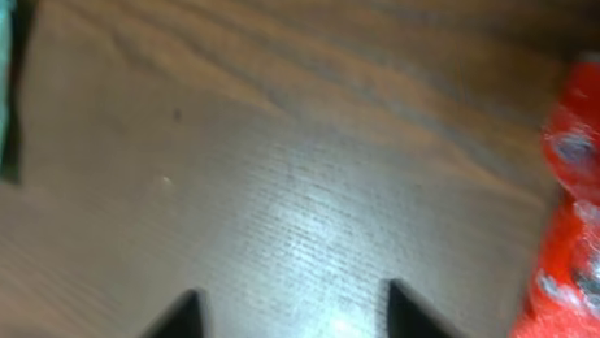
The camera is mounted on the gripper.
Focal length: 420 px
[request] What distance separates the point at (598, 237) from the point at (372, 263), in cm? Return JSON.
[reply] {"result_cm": 8.3}
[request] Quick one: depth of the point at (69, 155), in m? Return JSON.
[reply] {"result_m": 0.239}
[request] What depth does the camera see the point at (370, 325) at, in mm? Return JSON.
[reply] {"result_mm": 187}
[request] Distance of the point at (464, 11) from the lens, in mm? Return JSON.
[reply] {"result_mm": 151}
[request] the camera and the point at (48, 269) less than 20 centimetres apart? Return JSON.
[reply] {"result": false}
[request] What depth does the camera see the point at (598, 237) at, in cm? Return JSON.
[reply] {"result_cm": 12.0}
